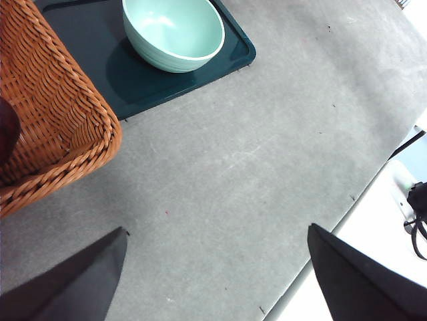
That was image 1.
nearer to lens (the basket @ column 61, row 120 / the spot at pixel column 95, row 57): basket @ column 61, row 120
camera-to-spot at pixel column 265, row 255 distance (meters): 0.344
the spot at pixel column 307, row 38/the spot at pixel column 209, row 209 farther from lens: spot at pixel column 307, row 38
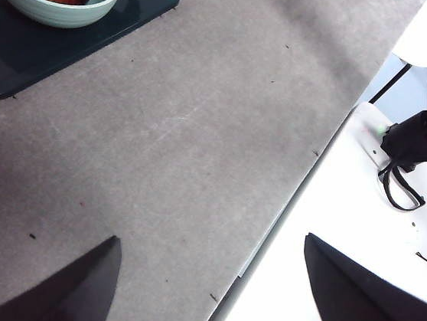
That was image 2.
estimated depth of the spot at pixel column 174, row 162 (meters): 0.346
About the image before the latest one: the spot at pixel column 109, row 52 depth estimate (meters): 0.354
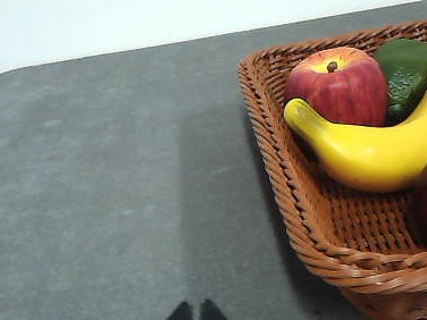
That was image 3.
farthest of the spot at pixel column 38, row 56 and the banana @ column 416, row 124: spot at pixel column 38, row 56
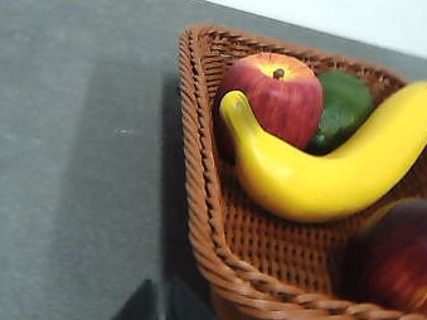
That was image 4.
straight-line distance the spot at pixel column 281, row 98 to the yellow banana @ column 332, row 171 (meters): 0.053
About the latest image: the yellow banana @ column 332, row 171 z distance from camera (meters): 0.334
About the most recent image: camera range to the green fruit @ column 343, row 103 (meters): 0.407
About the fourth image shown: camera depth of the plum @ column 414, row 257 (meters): 0.274
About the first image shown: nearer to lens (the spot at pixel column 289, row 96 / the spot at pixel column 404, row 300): spot at pixel column 404, row 300
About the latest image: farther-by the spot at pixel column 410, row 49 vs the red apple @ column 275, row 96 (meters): 0.428
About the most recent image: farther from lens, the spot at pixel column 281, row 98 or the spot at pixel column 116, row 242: spot at pixel column 281, row 98
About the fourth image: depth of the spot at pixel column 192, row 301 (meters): 0.109
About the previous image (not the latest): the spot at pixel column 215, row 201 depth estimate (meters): 0.369
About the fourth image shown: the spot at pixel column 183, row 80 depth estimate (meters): 0.354
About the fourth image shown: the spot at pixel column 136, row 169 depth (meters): 0.364
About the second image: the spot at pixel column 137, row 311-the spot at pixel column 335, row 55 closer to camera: spot at pixel column 137, row 311
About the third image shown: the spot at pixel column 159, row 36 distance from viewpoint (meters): 0.703
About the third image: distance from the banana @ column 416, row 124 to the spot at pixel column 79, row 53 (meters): 0.504
